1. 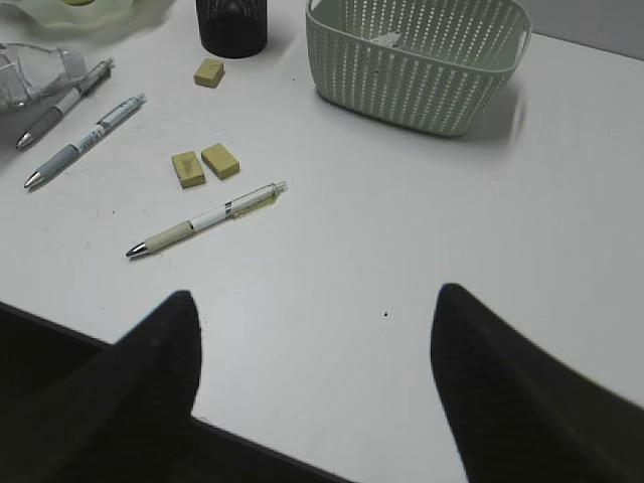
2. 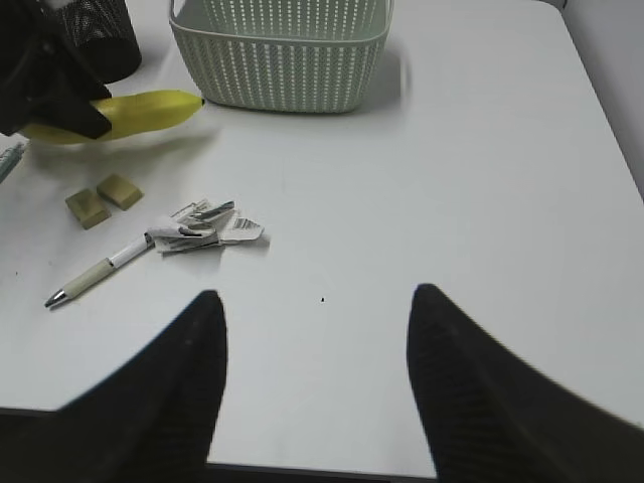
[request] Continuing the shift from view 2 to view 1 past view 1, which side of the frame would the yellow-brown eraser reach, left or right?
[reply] Right.
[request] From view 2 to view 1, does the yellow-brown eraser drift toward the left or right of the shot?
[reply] Right.
